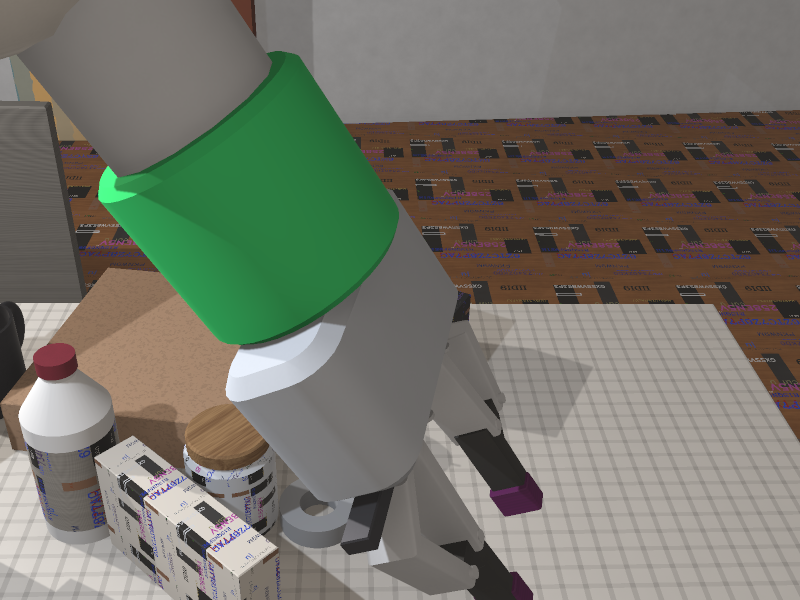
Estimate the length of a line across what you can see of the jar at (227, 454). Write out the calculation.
Physical span: about 9.2 cm
Edge pixels: (189, 424), (277, 493)
Apparent span = sqrt((277 - 189)^2 + (493 - 424)^2) = 112 px
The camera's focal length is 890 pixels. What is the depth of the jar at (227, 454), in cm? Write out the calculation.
Depth = focal length * physical span / apparent span = 890 * 9.2 / 112 = 73.1 cm
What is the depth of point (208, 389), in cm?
81.4
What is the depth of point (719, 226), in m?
2.639
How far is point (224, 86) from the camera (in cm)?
23.6
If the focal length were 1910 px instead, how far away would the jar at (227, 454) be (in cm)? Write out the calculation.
Depth = focal length * physical span / apparent span = 1910 * 9.2 / 112 = 156.9 cm
